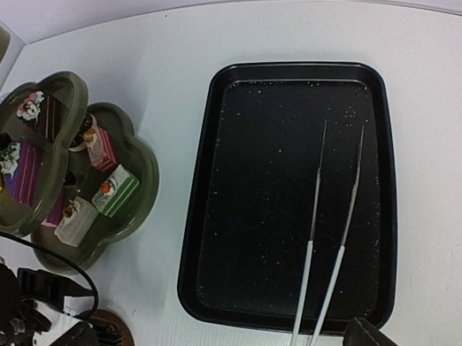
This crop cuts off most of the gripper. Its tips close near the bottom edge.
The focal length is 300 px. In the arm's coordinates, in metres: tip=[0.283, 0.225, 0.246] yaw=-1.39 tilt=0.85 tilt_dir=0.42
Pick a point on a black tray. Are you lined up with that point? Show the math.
Black tray: pixel (267, 111)
Where the gripper would land, going straight down: (280, 308)
Offset right in the image: about 0.003 m
Offset up in the image: about 0.254 m
Image right, in the arm's axes = (cos(yaw), sin(yaw)) = (cos(-1.39), sin(-1.39)) = (0.180, -0.984)
Image up, in the arm's axes = (-sin(yaw), cos(yaw)) = (0.984, 0.180)
Move = offset right * image right + offset up * image up = 0.003 * (0.180, -0.984) + 0.254 * (0.984, 0.180) = (0.250, 0.043) m
New position = tip + move = (0.283, 0.225) + (0.250, 0.043) = (0.533, 0.268) m
Length of the move = sqrt(0.250^2 + 0.043^2) = 0.254 m
Lined up (within 0.02 m)? 0.254 >= 0.02, so no
